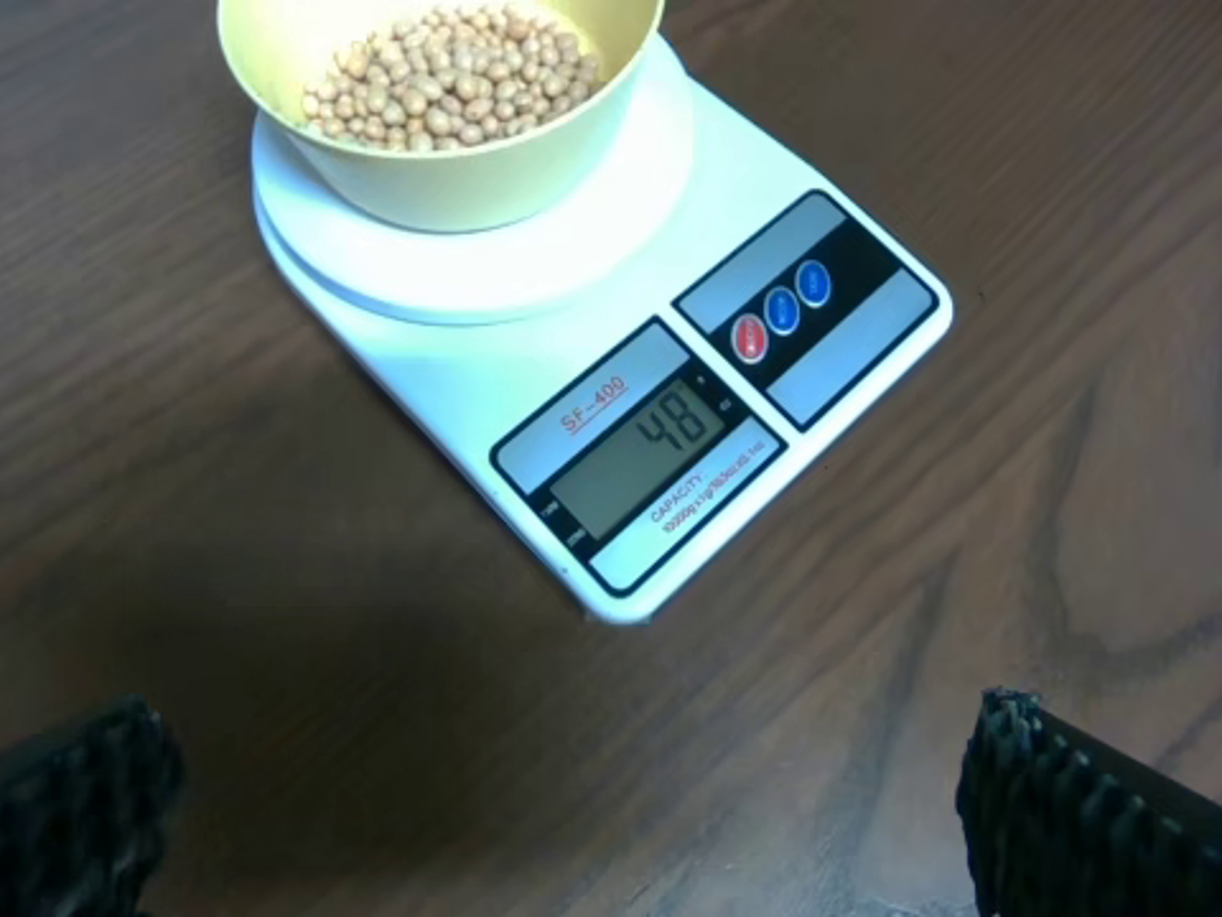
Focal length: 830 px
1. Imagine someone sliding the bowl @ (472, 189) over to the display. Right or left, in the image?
Right.
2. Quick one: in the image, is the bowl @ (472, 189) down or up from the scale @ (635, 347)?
Up.
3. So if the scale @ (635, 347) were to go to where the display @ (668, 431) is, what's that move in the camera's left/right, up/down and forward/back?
Right: 0.009 m; down: 0.025 m; back: 0.008 m.
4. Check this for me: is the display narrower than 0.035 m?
Yes.
